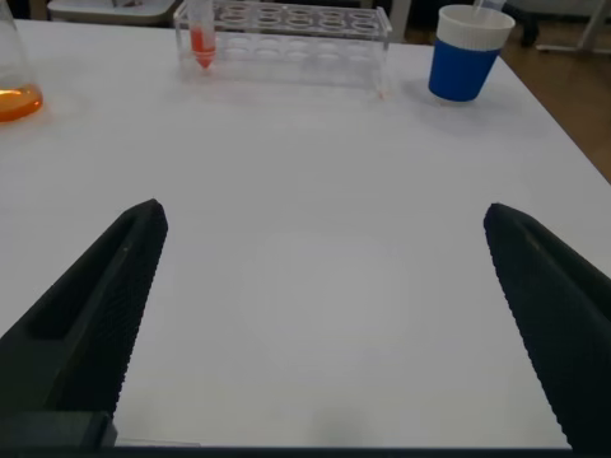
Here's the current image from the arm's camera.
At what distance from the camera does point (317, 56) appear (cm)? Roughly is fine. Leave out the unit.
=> 49
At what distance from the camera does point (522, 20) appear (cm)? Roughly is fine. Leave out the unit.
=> 270
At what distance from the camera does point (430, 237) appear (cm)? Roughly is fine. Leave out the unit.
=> 33
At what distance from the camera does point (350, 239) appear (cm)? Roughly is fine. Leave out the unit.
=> 32
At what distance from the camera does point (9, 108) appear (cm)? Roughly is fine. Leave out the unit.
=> 40
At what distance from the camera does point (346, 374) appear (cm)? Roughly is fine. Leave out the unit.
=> 24
